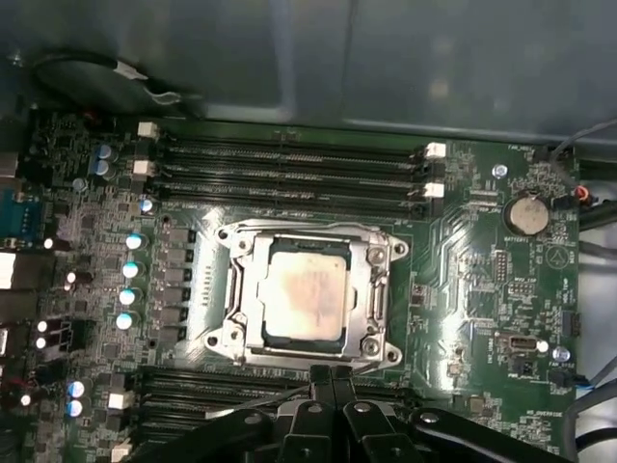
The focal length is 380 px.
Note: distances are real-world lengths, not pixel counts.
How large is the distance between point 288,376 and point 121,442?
0.088 meters

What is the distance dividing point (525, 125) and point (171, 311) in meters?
0.204

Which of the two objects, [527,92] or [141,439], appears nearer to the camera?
[527,92]

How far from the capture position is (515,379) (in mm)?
197

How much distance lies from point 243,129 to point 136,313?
0.114 m

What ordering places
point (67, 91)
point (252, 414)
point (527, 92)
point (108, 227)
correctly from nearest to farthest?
point (252, 414) → point (527, 92) → point (67, 91) → point (108, 227)

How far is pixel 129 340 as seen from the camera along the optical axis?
0.201 m

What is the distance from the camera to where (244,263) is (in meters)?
0.200

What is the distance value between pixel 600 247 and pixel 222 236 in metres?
0.212

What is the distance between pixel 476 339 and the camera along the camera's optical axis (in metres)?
0.199

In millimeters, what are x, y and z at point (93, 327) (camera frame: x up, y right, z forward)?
(-49, -113, 201)

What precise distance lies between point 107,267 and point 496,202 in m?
0.212

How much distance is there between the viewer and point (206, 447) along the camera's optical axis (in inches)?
3.67

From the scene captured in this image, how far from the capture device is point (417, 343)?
0.653 ft

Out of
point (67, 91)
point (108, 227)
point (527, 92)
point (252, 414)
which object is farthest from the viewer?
point (108, 227)

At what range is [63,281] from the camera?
0.667ft

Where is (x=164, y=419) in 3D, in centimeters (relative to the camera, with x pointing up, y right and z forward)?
(-9.4, -7.3, 19.4)

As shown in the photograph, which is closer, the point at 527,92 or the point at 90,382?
the point at 527,92

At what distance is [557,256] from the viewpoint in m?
0.203

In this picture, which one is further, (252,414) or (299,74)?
(299,74)

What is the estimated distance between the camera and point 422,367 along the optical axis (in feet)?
0.649

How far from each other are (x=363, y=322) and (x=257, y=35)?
0.450 feet

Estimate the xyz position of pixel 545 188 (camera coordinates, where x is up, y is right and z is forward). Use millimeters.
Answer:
(26, 130, 206)
